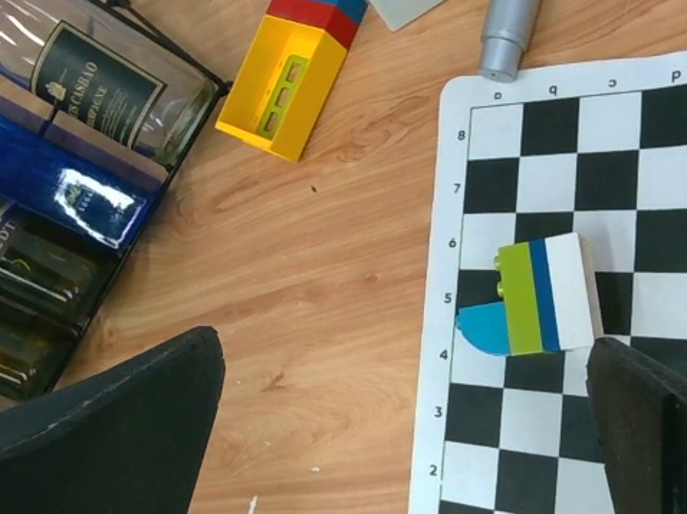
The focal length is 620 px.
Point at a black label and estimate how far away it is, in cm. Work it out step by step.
Pixel: (95, 85)
Edge pixels: (76, 117), (113, 52)
Size in the image = √((113 - 76)² + (117 - 52)²) = 75 px
Real size ≈ 5.7 cm
Depth = focal length · real size / size in the image = 620 · 5.7 / 75 = 47.1 cm
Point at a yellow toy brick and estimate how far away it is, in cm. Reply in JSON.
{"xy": [295, 56], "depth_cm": 49.5}
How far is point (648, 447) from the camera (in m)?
0.106
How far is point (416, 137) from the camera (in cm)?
43.7
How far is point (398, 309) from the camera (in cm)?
42.5
